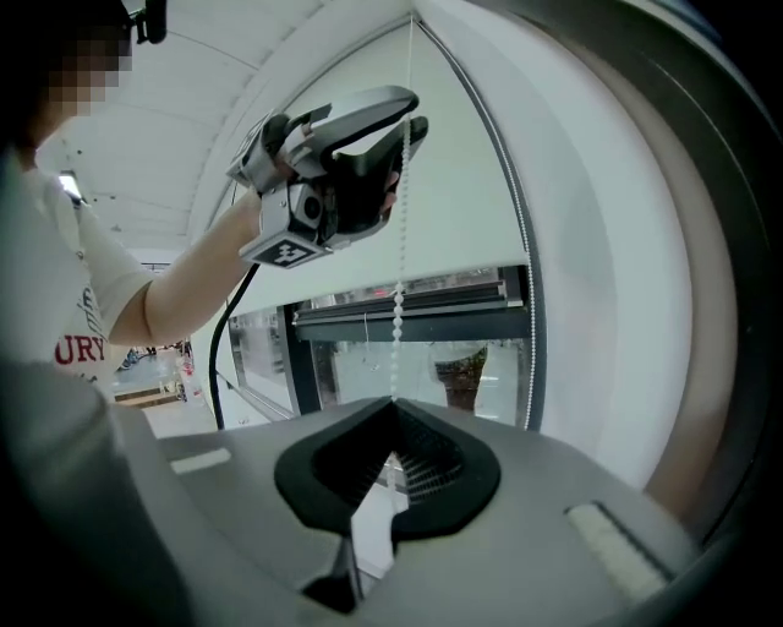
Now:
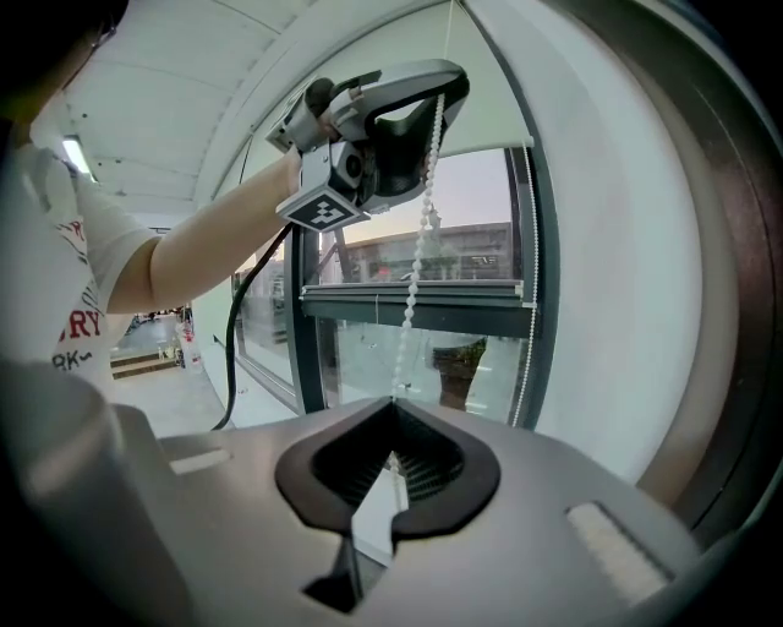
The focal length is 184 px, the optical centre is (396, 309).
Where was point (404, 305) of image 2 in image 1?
[393, 318]
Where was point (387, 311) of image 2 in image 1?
[377, 327]
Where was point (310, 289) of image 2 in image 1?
[302, 314]
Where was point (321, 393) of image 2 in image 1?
hidden
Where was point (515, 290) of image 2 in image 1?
[499, 291]
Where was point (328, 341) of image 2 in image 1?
[327, 366]
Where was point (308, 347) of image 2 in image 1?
[306, 372]
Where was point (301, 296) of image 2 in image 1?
[294, 322]
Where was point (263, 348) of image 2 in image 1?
[263, 378]
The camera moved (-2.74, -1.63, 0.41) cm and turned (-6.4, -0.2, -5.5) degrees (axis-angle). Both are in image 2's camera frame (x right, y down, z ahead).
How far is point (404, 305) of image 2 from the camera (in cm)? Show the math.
In image 1: (393, 318)
Lens distortion: small
Without the rotation = (393, 318) rotated by (6.4, 0.2, 5.5) degrees = (394, 297)
Parallax in x = 394 - 404 = -10 px
Pixels from centre = 394 - 396 = -2 px
Depth = (focal length * move right - pixels from centre * move ahead) / parallax = (184 * (-2.74) - (-2) * 0.41) / (-10) = (-504.16 - (-0.82)) / (-10) = -503.34 / (-10) = 50.3 cm
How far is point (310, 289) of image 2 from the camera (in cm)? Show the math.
In image 1: (302, 314)
Lens distortion: small
Without the rotation = (302, 314) rotated by (6.4, 0.2, 5.5) degrees = (303, 284)
Parallax in x = 303 - 310 = -7 px, too small to triangulate
Depth by eye ≈ 69.8 cm
